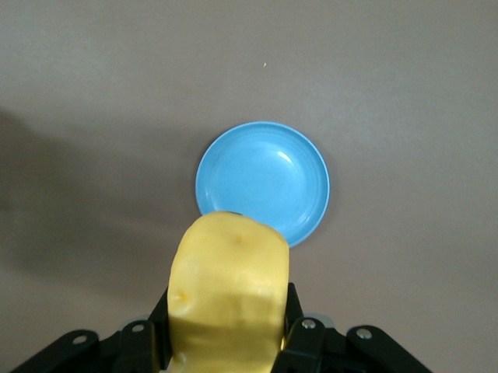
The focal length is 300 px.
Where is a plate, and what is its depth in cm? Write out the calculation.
Position in the image: (261, 171)
Endpoints: (203, 154), (327, 200)
Size in the image = √((327 - 203)² + (200 - 154)²) = 132 px
Actual size ≈ 19.4 cm
Distance = focal length × actual size / size in the image = 300 × 19.4 / 132 = 44.1 cm
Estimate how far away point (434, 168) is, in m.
0.44
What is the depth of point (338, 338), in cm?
11.3
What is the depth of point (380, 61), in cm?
41.6
